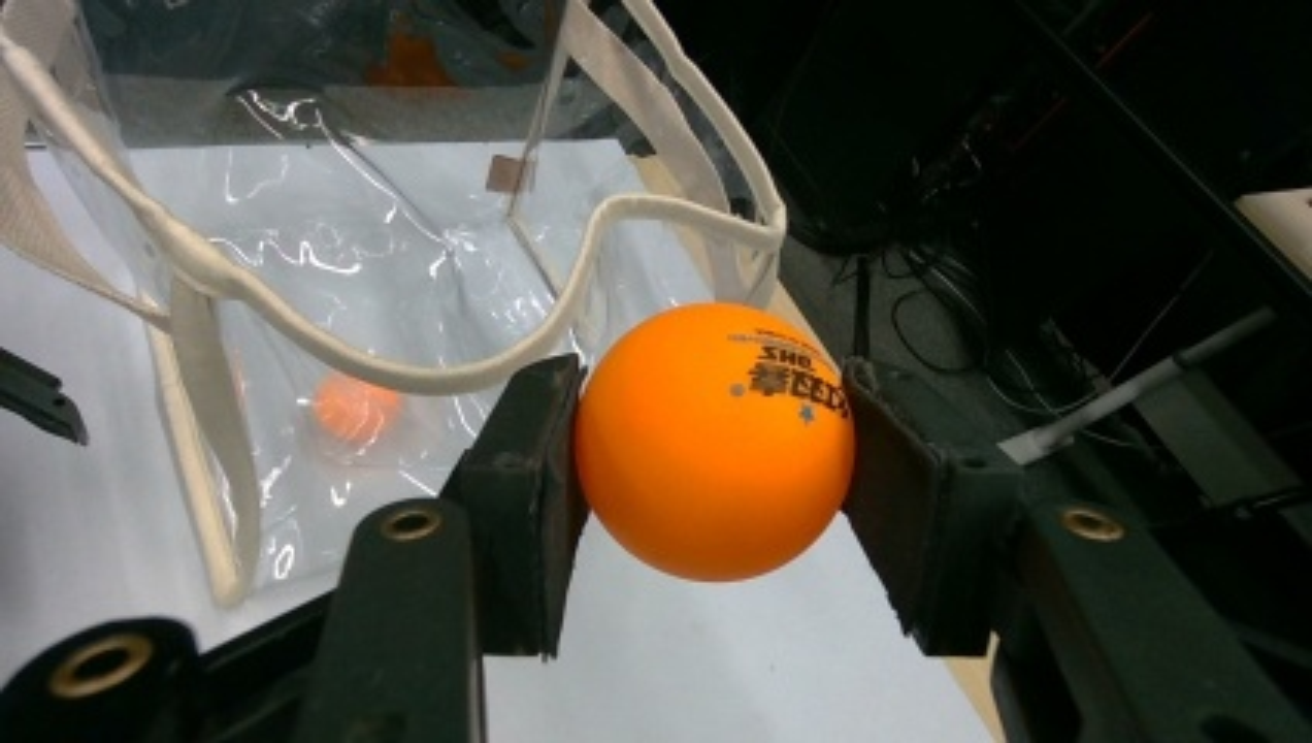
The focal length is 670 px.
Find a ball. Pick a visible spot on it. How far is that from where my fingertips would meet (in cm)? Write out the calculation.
Where the fingertips would meet: at (707, 422), depth ≈ 11.2 cm
Ball: at (354, 413), depth ≈ 35.1 cm
Forward = object depth − fingertip depth = 35.1 − 11.2 = 23.9 cm
Right of the fingertips ≈ -16.5 cm
Down from the fingertips ≈ 1.3 cm
Total distance = √(forward² + right² + down²) = √(23.9² + (-16.5)² + 1.3²) = 29.1 cm
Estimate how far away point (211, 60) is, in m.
0.323
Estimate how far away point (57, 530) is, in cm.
27.8
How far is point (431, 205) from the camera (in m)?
0.444
